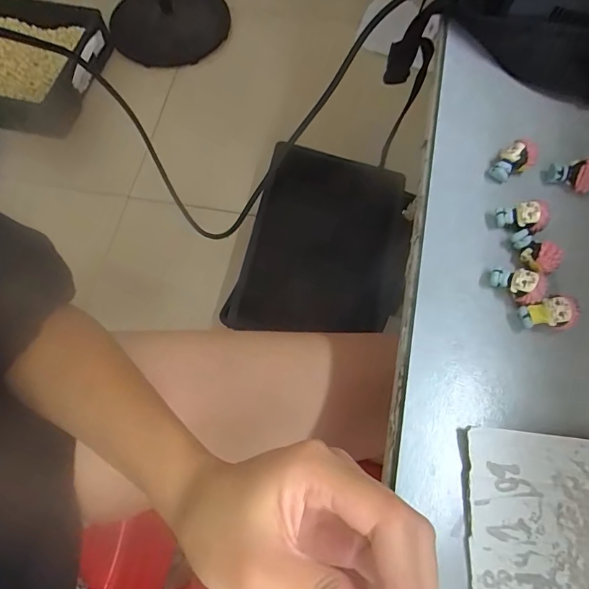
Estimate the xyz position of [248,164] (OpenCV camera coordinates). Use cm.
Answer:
(-20.0, -56.7, 189.0)

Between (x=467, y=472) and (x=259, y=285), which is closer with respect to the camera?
(x=467, y=472)

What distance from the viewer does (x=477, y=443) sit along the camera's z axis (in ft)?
0.713

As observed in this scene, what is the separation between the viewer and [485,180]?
0.934 feet

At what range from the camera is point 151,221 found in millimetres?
1184

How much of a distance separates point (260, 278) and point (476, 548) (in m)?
0.913

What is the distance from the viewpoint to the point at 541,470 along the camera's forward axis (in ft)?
0.706

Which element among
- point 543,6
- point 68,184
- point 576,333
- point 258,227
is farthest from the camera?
point 68,184

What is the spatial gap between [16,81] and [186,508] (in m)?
1.486

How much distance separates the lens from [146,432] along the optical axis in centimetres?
24.4

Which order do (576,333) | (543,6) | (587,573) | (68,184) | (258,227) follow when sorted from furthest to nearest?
1. (68,184)
2. (258,227)
3. (543,6)
4. (576,333)
5. (587,573)

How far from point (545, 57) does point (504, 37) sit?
1.27 inches

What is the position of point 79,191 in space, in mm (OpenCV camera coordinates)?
(-581, -279, 1174)

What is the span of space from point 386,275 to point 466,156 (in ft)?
2.403

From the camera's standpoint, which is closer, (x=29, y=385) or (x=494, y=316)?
(x=494, y=316)

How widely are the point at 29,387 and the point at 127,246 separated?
38.04 inches

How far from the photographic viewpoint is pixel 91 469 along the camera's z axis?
1.135ft

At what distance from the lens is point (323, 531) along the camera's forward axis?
0.195m

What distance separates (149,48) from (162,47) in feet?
0.203

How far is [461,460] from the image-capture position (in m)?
0.222

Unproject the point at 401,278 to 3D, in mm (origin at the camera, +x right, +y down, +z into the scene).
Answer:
(251, -37, 1008)

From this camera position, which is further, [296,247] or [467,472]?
[296,247]

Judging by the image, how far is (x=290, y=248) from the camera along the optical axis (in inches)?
41.11
